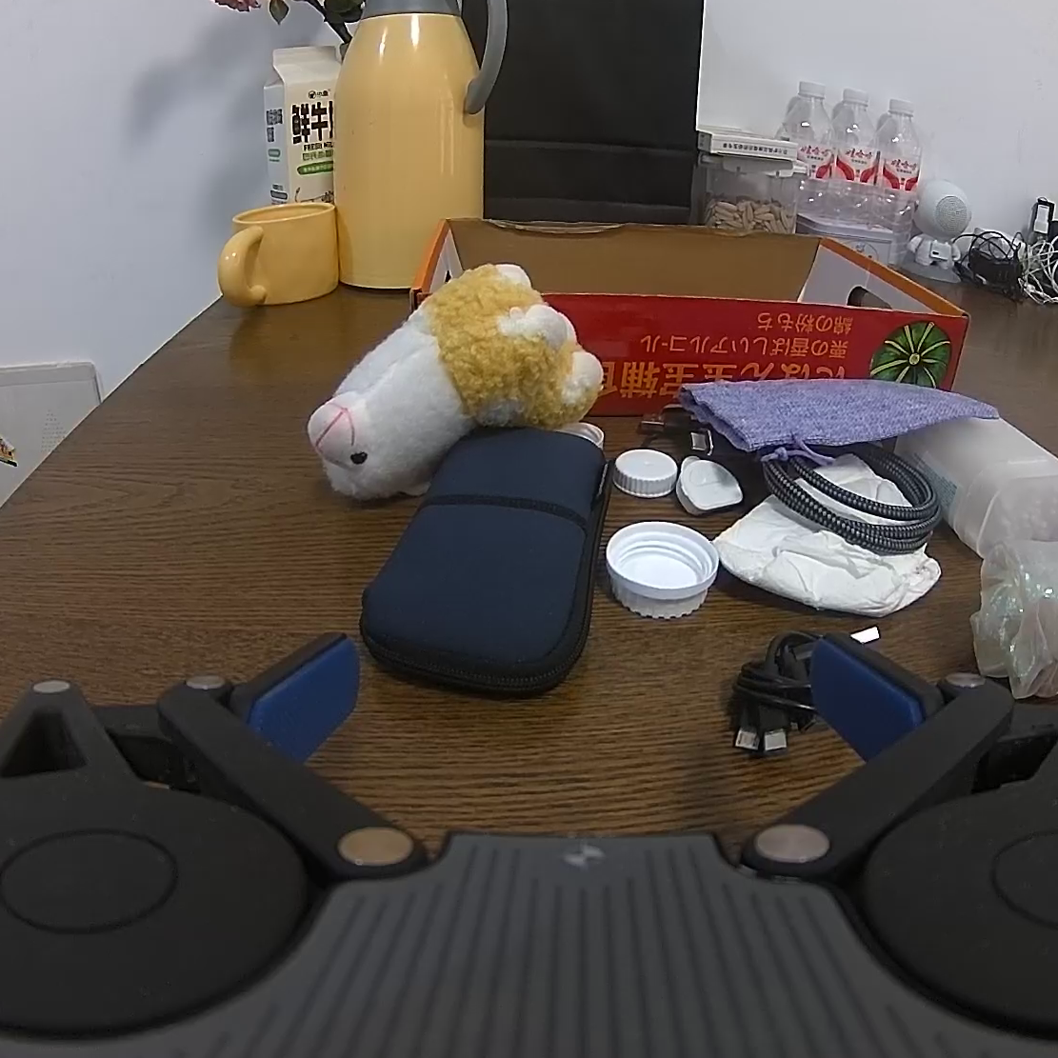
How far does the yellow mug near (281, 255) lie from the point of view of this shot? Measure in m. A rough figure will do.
Close to 0.55 meters.
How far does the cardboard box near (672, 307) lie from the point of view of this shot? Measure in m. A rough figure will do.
Close to 0.36 meters.
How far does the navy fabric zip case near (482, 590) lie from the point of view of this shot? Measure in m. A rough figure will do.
Close to 0.22 meters.
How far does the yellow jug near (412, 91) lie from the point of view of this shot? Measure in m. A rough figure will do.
Close to 0.52 meters.
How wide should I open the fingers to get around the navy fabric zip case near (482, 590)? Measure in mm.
70 millimeters, roughly.
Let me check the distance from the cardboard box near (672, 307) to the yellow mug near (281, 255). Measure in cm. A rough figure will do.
They're about 37 centimeters apart.
